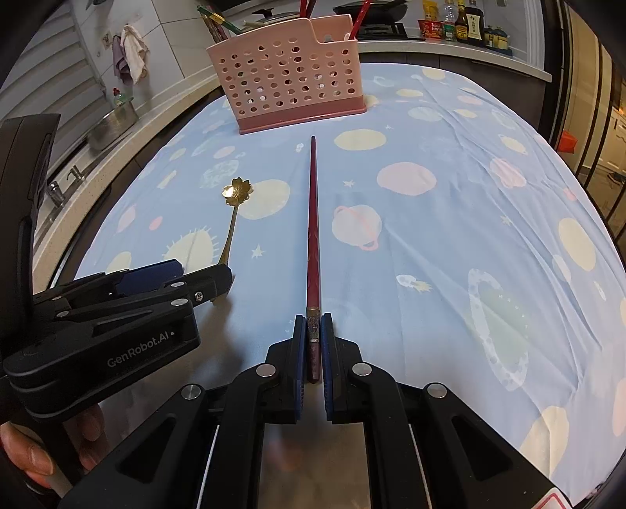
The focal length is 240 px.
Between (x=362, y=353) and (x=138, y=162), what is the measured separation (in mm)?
611

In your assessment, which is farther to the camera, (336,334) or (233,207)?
(233,207)

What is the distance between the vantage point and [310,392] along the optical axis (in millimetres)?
108

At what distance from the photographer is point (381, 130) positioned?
0.232m

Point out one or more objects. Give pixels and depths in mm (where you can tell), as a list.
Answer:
- dark red chopstick (313, 219): 168 mm
- metal pot (114, 121)
- pink perforated utensil basket (287, 87): 245 mm

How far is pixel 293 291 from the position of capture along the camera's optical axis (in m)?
0.143

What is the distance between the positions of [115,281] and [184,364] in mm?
72

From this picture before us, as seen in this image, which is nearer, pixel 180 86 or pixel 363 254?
pixel 363 254

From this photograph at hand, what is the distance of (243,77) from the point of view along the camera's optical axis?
23.2 centimetres

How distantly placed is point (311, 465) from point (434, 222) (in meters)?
0.161

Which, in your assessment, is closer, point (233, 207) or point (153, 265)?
point (153, 265)

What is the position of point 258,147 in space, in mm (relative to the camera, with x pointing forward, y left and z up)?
(263, 67, 139)

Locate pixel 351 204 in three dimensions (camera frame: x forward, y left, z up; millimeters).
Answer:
(173, -27, 43)

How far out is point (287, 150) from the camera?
0.240m

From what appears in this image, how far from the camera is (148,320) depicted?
0.219ft

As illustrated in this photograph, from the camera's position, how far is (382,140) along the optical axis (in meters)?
0.219

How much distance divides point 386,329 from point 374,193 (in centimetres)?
10.4

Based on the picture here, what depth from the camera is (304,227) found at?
170mm
